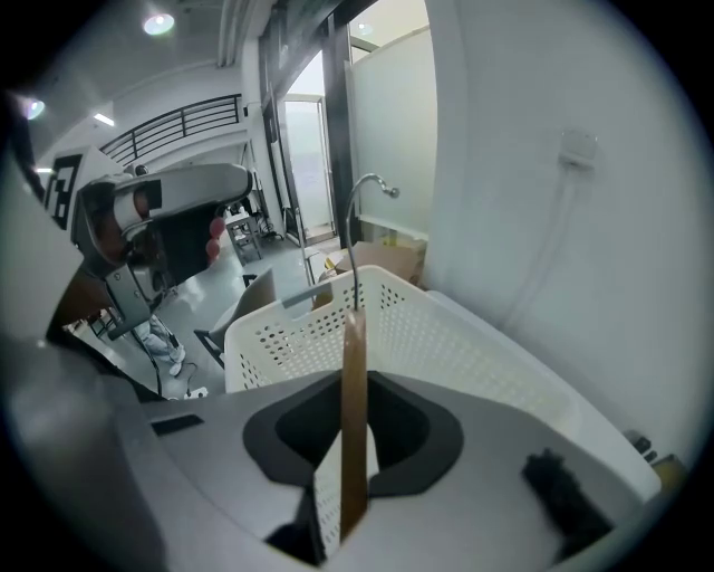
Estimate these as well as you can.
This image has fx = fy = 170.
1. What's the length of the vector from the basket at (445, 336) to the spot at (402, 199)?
about 101.3 cm
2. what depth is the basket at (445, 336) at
about 21.6 cm
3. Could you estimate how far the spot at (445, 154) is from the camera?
about 37.4 cm
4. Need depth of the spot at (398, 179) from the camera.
about 93.6 cm
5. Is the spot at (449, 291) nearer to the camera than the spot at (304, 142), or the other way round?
the spot at (449, 291)
